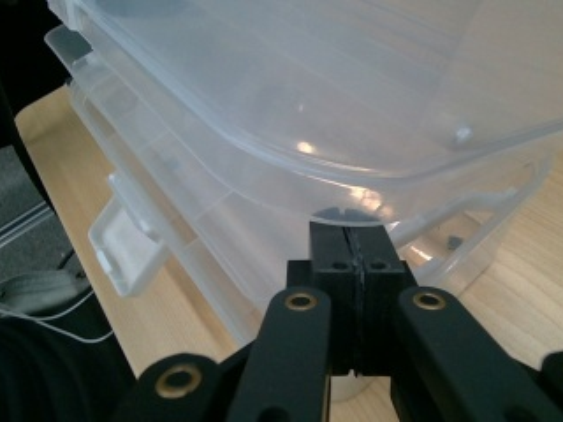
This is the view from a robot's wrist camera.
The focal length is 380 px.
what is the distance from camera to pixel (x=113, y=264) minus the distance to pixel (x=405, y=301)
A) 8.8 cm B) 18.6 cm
B
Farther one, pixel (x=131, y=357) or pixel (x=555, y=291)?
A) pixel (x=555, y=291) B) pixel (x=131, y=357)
B
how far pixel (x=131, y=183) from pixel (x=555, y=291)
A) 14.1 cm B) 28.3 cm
B
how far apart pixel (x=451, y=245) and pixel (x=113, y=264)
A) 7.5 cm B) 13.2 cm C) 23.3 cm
C
